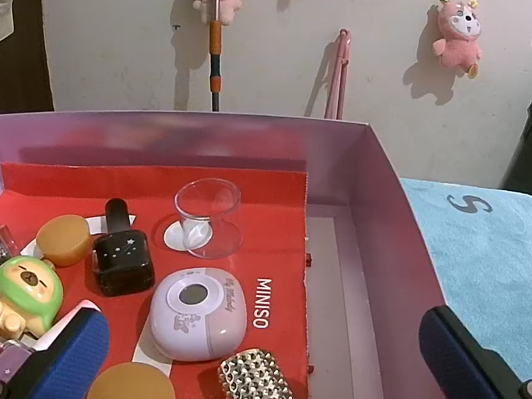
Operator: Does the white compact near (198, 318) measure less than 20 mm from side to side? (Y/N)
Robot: N
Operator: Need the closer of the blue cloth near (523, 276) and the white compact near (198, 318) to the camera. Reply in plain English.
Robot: The nearer one is the white compact.
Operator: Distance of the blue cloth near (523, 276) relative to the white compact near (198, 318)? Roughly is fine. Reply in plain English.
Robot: 222 mm
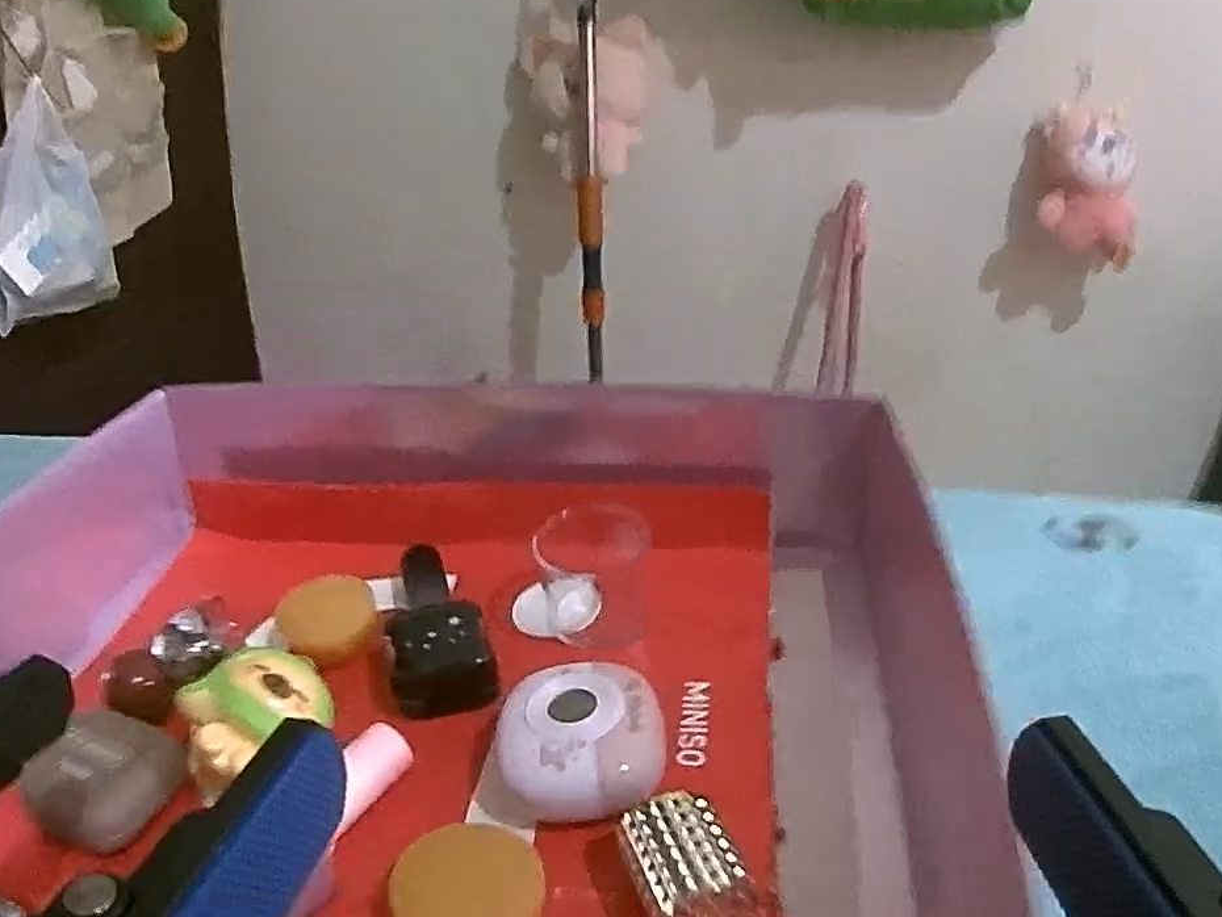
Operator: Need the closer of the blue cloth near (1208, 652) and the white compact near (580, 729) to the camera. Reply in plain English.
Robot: The nearer one is the white compact.
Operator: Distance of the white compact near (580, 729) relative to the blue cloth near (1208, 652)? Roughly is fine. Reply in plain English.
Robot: 236 mm
